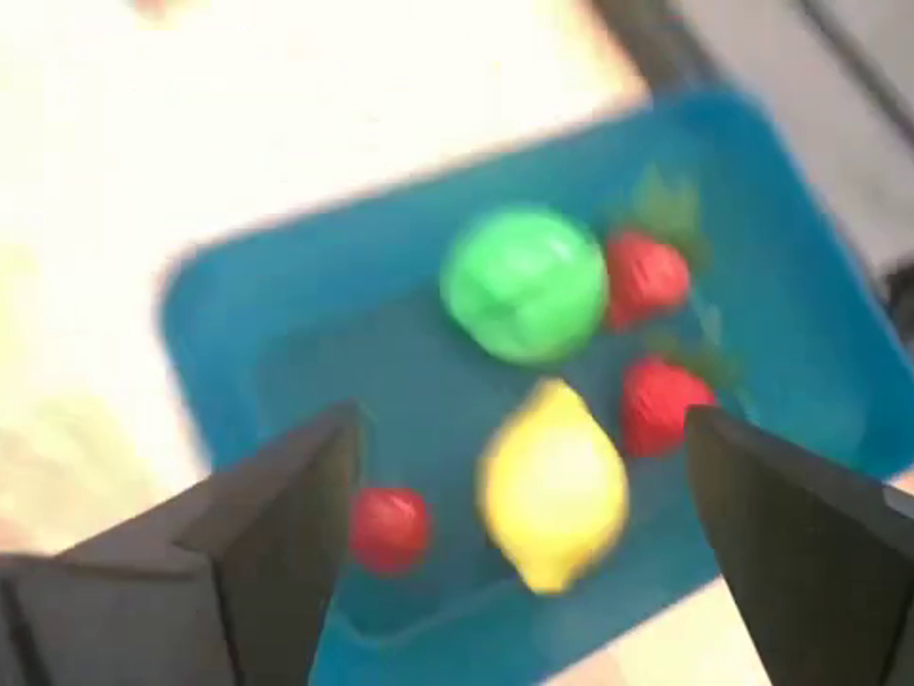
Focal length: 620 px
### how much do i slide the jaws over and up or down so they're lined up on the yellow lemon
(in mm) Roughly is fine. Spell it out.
twelve millimetres to the right, forty-three millimetres down

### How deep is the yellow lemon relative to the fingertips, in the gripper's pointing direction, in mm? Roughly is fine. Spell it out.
fifty millimetres

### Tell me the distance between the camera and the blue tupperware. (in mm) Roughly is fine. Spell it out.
one hundred ninety-three millimetres

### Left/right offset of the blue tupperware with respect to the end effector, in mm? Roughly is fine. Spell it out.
eighty-seven millimetres to the left

